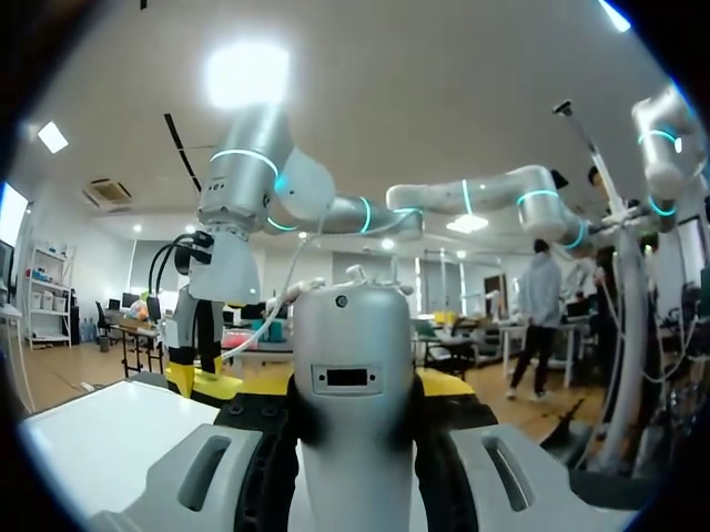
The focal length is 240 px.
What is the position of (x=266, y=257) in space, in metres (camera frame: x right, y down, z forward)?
(-1.875, -0.323, 4.451)

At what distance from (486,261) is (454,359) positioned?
342.4 cm

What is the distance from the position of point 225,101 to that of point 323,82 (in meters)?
0.822

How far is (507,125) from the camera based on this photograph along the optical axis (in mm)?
1643

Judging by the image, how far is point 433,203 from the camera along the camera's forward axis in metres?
0.589

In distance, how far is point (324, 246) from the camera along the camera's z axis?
4.873 metres

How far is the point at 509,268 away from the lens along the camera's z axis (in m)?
4.565

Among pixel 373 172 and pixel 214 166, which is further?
pixel 373 172

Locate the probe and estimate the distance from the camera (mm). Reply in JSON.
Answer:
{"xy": [352, 376], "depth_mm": 76}

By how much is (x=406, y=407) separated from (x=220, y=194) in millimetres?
259

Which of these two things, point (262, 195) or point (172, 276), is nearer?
point (262, 195)

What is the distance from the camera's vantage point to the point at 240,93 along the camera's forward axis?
4.145 feet

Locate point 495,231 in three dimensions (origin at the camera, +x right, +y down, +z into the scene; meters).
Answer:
(2.734, -0.868, 4.161)

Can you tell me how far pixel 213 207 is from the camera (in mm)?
214

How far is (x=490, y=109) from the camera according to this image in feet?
4.919

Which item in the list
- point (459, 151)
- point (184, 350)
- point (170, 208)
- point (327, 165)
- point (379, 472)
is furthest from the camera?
point (170, 208)

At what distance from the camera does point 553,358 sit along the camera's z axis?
2213mm

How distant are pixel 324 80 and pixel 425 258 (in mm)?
4050
